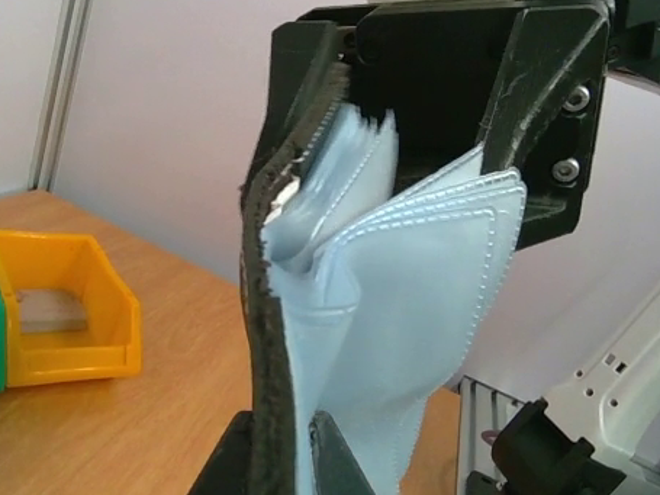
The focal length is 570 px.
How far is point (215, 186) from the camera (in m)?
0.83
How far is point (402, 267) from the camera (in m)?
0.11
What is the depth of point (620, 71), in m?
0.24
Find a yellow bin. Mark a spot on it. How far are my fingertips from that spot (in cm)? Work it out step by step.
Where the fingertips would meet: at (282, 442), depth ≈ 9.5 cm
Yellow bin: at (26, 260), depth ≈ 59.9 cm
Ahead = object depth - fingertip depth = 59.9 - 9.5 = 50.4 cm
Right of the fingertips ≈ -26.7 cm
Down from the fingertips ≈ -1.3 cm
Total distance = √(ahead² + right² + down²) = √(50.4² + (-26.7)² + (-1.3)²) = 57.1 cm
